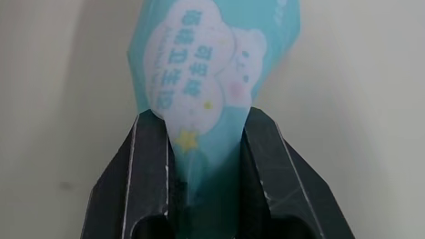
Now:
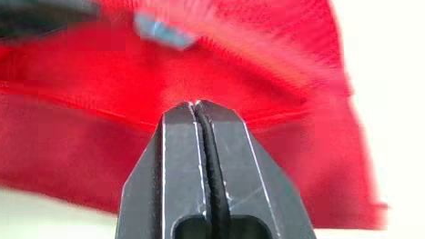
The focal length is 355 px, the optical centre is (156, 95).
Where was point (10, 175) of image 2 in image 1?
out of view
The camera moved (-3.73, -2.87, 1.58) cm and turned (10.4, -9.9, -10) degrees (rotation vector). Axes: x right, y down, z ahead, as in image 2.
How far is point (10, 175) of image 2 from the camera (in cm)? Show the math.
In image 1: out of view, so can't triangulate
Depth ≈ 11.8 cm
